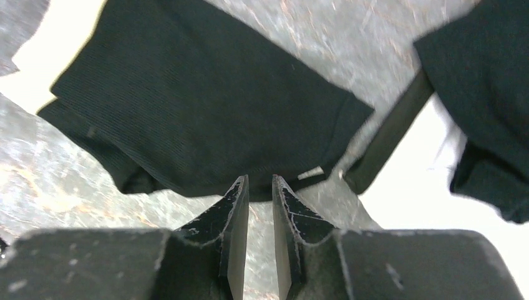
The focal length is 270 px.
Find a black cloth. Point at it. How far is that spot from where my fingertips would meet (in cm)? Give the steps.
Where the fingertips would meet: at (260, 181), depth ≈ 15.0 cm
Black cloth: at (195, 109), depth ≈ 19.8 cm
Ahead = object depth − fingertip depth = 19.8 − 15.0 = 4.8 cm
Right of the fingertips ≈ -4.8 cm
Down from the fingertips ≈ -4.7 cm
Total distance = √(ahead² + right² + down²) = √(4.8² + (-4.8)² + (-4.7)²) = 8.3 cm
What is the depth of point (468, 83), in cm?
17.4
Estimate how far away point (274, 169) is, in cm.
19.5
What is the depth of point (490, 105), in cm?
16.4
